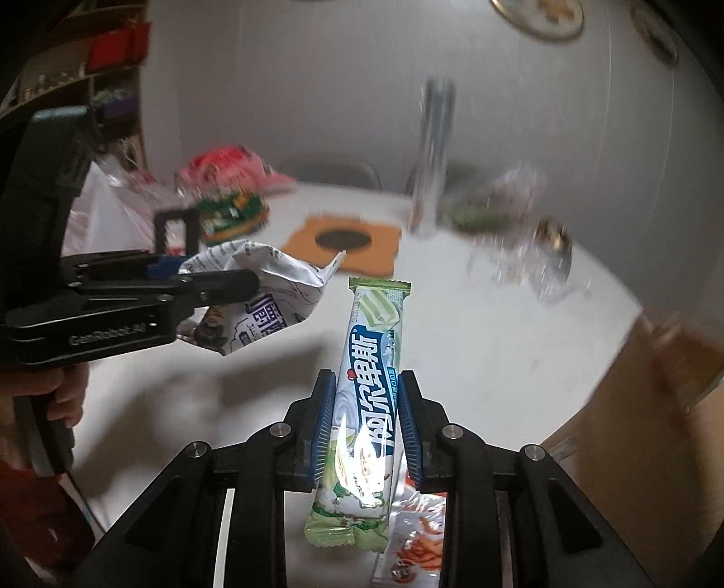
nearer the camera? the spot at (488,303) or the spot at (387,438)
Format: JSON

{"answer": "spot at (387,438)"}

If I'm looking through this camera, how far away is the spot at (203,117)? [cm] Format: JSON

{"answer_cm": 104.3}

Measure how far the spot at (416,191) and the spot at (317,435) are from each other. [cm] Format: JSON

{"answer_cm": 48.2}

